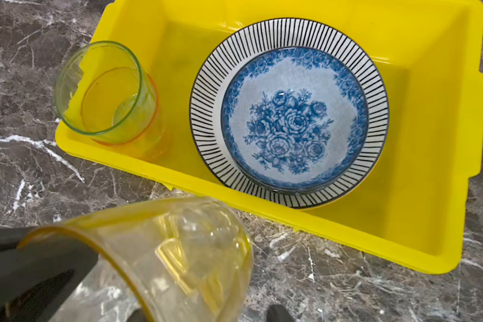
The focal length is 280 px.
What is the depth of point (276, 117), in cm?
27.8
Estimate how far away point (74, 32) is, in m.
0.444
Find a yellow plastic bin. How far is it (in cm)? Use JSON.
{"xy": [186, 0], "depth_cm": 37.1}
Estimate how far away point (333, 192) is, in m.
0.268
